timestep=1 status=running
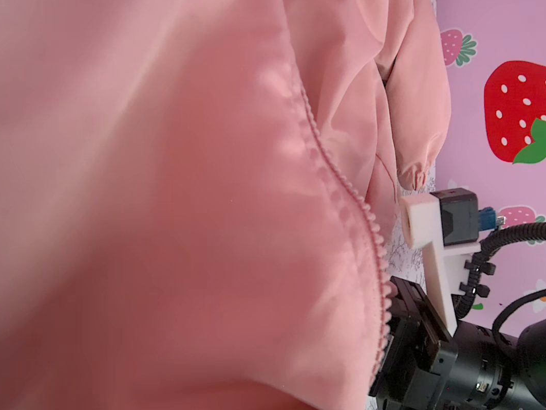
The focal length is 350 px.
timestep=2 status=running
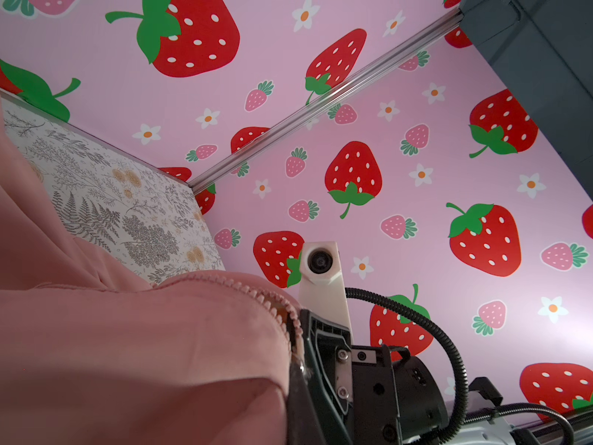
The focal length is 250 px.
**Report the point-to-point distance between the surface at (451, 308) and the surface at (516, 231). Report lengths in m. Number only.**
0.246

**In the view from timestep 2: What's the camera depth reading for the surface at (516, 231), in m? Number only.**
0.666

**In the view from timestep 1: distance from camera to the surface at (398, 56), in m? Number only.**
0.337

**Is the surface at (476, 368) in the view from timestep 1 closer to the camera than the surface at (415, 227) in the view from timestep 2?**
Yes

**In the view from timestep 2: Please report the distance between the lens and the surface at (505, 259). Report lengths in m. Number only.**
0.664

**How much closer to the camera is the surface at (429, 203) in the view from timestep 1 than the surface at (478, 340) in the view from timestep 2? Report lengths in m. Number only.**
0.465

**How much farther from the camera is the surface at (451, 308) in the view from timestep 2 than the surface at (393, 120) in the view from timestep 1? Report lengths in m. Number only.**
0.314

